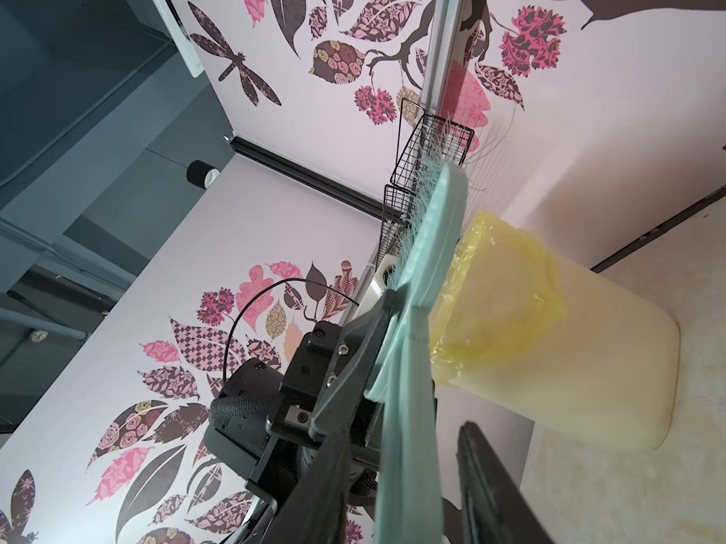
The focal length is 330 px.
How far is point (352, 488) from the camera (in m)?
0.231
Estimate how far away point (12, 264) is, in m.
1.680
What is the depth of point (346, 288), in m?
0.808
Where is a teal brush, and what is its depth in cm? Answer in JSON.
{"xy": [410, 483], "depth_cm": 7.2}
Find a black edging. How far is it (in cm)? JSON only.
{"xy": [358, 200], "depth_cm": 85.9}
